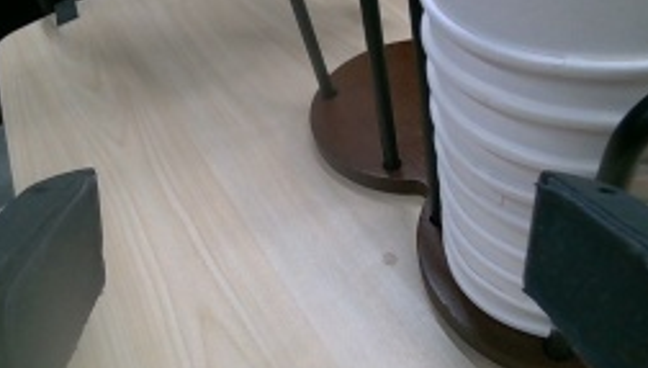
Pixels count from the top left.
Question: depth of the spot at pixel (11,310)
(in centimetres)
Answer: The camera is 6.4 cm from the spot at pixel (11,310).

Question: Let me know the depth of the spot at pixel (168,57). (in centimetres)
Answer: It's 38.4 cm away.

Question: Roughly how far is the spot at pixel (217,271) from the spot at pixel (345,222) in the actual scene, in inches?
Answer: Roughly 2.4 in in a straight line.

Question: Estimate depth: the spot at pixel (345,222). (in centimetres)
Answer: I'd estimate 25.3 cm.

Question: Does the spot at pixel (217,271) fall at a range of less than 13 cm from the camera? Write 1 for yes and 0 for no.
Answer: 0

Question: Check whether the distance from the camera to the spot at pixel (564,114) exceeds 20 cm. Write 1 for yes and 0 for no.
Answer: 0

